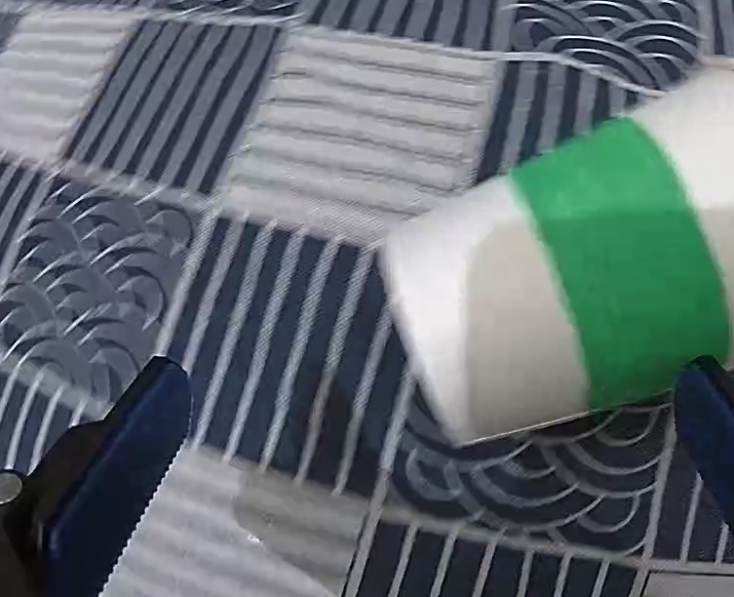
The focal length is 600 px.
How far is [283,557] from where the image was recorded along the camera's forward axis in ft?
0.508

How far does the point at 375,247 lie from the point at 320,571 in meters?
0.094

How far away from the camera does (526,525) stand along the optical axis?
147 millimetres

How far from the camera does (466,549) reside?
0.148 m

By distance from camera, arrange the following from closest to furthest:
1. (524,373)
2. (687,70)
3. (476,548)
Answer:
(524,373) → (476,548) → (687,70)

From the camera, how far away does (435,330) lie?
120mm

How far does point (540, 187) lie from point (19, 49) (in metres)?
0.240

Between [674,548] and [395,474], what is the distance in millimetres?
79

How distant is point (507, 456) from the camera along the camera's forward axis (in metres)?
0.153

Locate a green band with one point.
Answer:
(617,253)

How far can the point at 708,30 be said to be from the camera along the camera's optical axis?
0.178 meters

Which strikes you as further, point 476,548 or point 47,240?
point 47,240

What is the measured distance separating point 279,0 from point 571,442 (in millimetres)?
184

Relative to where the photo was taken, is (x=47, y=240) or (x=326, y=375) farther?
(x=47, y=240)

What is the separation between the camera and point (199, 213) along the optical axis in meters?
0.187

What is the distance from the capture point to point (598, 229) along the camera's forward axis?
4.33 inches

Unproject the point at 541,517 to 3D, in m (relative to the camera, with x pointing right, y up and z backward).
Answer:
(0.044, -0.059, -0.147)

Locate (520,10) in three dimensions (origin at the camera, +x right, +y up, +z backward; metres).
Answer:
(0.054, 0.101, -0.191)
